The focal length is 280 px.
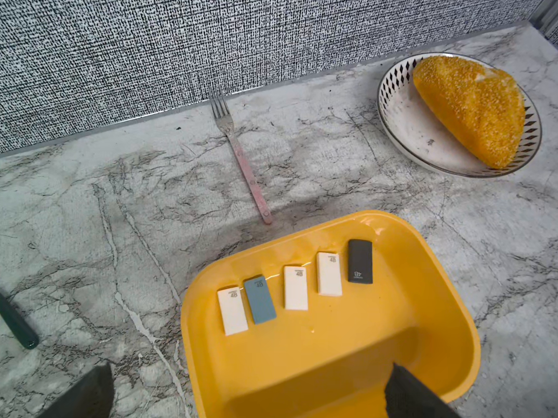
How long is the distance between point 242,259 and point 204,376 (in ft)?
0.336

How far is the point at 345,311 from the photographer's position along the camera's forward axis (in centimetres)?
31.2

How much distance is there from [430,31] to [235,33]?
1.135 feet

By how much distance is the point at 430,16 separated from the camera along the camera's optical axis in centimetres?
50.8

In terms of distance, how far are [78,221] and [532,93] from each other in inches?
26.27

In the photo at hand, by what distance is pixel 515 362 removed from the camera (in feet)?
1.023

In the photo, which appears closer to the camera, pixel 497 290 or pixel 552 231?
pixel 497 290

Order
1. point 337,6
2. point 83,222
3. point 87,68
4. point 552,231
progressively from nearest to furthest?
point 83,222, point 87,68, point 552,231, point 337,6

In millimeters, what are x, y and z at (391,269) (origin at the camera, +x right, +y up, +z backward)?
(124, -65, -335)

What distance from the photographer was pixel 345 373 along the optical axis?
0.939 feet

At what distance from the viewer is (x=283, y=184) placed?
375mm

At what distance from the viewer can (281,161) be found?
39.0 centimetres

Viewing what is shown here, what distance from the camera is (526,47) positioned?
524 millimetres

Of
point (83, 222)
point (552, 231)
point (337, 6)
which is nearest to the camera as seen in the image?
point (83, 222)

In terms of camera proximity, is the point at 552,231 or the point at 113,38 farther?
the point at 552,231

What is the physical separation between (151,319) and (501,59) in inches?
24.91

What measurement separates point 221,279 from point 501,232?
338mm

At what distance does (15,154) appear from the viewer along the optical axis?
36.7 cm

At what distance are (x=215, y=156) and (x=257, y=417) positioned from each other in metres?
0.292

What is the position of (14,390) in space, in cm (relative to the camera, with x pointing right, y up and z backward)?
(-26.9, -17.3, -24.5)

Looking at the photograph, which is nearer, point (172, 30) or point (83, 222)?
point (83, 222)

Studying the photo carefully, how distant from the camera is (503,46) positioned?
52.3 cm

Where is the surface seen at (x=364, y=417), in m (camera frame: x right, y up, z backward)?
(0.073, -0.172, -0.251)
